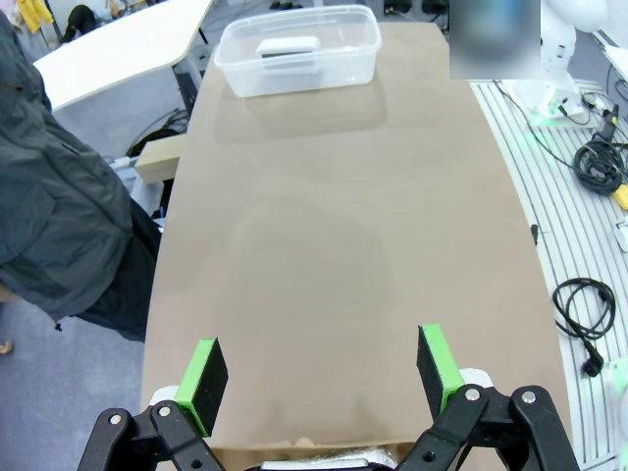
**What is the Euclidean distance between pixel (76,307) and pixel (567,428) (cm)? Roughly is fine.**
around 88cm

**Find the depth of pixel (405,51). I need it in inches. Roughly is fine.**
around 29in

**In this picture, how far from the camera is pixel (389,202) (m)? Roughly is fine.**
around 0.55m

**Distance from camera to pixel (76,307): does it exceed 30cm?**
yes

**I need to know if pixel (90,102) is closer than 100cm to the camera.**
no

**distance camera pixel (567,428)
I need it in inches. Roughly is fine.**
around 14in

